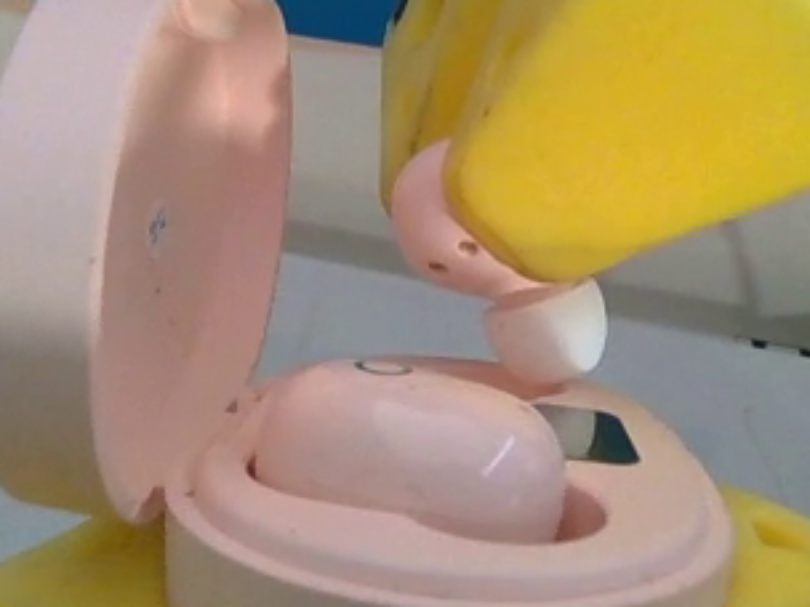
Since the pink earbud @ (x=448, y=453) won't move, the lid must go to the right in the image to meet it.
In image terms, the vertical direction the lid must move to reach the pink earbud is down.
